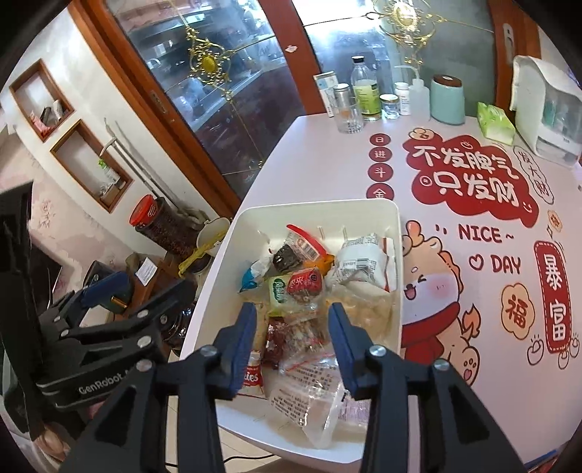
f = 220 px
From where this photo was taken, how far away is the point at [369, 147] in centimetres? Roughly is fine. Spell it out.
=> Forty-six centimetres
Find the distance between the point at [336, 238] and the camera. (Unit: centimetres) Roughly is fine. Spell it out.
=> Thirty-five centimetres
How far does the point at [275, 239] lie from the point of view of this shot in centimetres? Roughly is fine. Spell it out.
=> Thirty-nine centimetres
In this picture, how far from the camera is the point at [254, 82] in centimetres? Roughly is fine. Spell it out.
=> Sixty-two centimetres
Range to the point at [421, 116] in centimetres? Roughly is fine. Spell it out.
=> Forty-six centimetres
